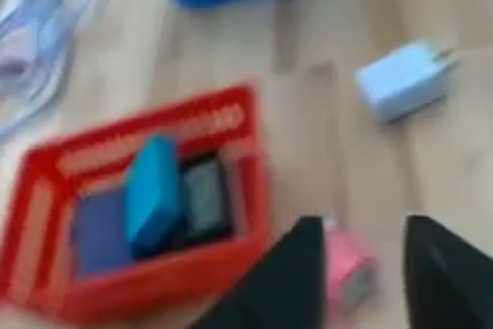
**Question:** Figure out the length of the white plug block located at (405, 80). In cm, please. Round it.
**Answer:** 6

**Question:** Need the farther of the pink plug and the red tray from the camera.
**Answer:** red tray

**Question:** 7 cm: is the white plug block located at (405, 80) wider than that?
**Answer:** Nope.

